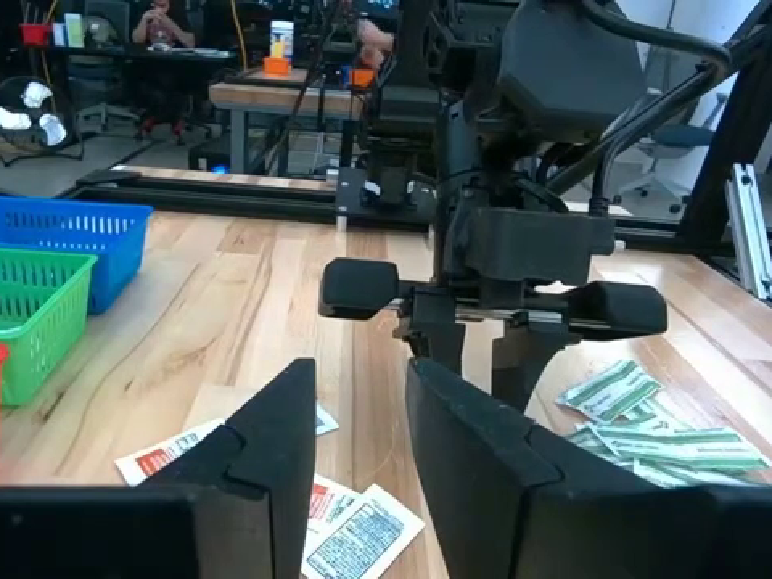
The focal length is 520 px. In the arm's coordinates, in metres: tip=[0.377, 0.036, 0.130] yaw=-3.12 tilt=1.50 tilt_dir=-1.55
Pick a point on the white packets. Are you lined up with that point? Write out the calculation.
White packets: pixel (362, 536)
Going straight down, the gripper lands: below the image
Gap right in the image: about 0.012 m
Gap up in the image: about 0.080 m
Image right, in the arm's axes = (cos(yaw), sin(yaw)) = (cos(-3.12), sin(-3.12)) = (-1.000, -0.022)
Image up, in the arm's axes = (-sin(yaw), cos(yaw)) = (0.022, -1.000)
Move = gap right * image right + gap up * image up = 0.012 * (-1.000, -0.022) + 0.080 * (0.022, -1.000) = (-0.010, -0.080) m
Target = tip + move = (0.377, 0.036) + (-0.010, -0.080) = (0.367, -0.044) m
Length of the move = sqrt((-0.010)^2 + (-0.080)^2) = 0.081 m
Lined up (within 0.02 m)? 0.081 >= 0.02, so no
